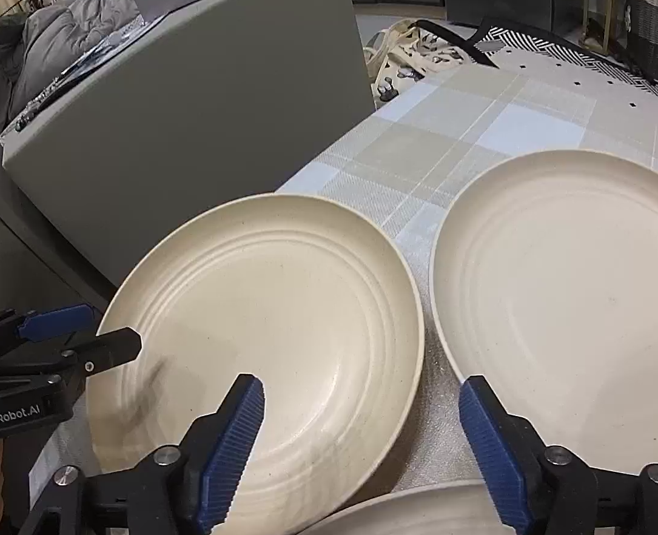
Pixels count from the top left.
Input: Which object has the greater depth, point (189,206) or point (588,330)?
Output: point (189,206)
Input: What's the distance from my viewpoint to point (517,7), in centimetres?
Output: approx. 107.4 centimetres
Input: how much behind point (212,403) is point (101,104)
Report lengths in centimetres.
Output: approx. 6.7 centimetres
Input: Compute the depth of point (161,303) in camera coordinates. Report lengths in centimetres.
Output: approx. 23.2 centimetres
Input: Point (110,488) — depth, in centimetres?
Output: approx. 6.6 centimetres
